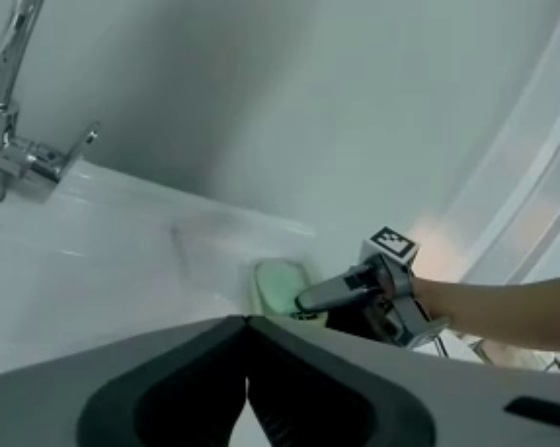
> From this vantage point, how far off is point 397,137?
0.718 metres.
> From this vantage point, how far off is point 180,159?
0.499 metres.
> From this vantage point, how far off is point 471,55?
0.663 metres.
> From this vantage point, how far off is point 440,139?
0.807 metres.
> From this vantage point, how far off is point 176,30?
0.362 metres.
